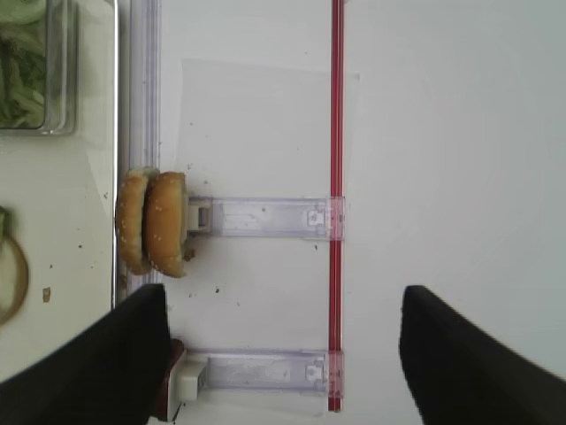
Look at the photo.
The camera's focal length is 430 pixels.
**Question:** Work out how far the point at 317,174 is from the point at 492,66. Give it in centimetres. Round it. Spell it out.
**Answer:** eighteen centimetres

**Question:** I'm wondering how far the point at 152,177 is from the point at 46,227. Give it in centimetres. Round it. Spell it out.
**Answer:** fourteen centimetres

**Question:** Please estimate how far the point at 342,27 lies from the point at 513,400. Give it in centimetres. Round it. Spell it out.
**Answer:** thirty-six centimetres

